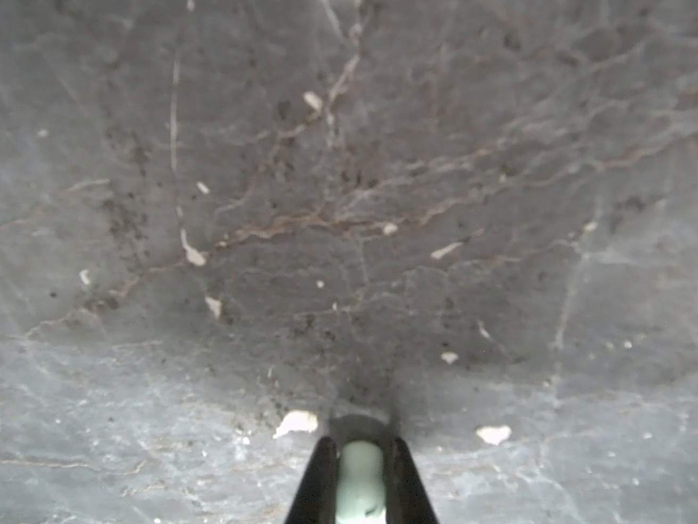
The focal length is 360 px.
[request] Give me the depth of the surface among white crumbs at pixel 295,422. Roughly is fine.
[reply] 10 cm
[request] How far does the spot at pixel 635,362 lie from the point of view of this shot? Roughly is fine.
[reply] 8 cm
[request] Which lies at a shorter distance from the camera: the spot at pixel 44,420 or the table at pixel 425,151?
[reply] The table at pixel 425,151
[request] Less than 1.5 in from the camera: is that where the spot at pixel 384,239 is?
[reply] No
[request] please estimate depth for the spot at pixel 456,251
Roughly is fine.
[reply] 7 cm
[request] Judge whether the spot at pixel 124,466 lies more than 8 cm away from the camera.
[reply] Yes
